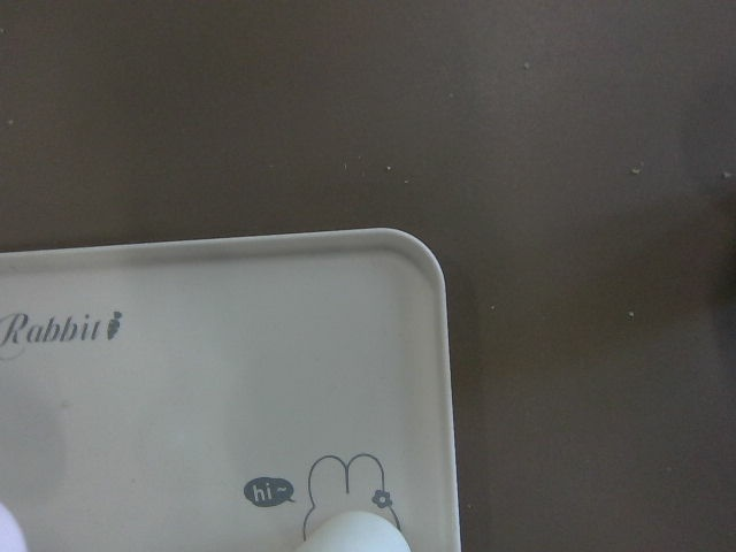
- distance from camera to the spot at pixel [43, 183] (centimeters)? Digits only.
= 33.0
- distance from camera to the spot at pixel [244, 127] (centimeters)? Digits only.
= 31.7
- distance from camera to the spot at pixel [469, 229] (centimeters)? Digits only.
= 29.6
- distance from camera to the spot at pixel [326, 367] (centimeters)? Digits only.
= 29.8
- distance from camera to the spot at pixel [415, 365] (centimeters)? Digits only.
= 29.2
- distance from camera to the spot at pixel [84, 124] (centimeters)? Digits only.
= 33.0
